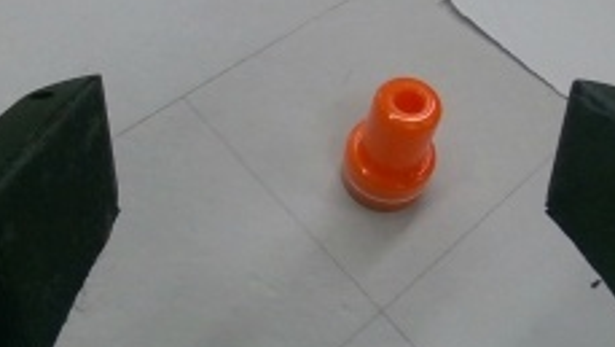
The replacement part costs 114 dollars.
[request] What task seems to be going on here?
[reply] Picking up an orange plastic object
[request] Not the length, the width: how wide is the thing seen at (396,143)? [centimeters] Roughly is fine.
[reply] ~2 cm.
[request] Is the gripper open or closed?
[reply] The gripper is open, with its two jaws spread wide apart.
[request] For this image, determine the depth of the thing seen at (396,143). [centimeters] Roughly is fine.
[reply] ~15 cm.
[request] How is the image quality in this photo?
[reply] Slightly soft and low resolution
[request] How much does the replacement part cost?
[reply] 114 dollars
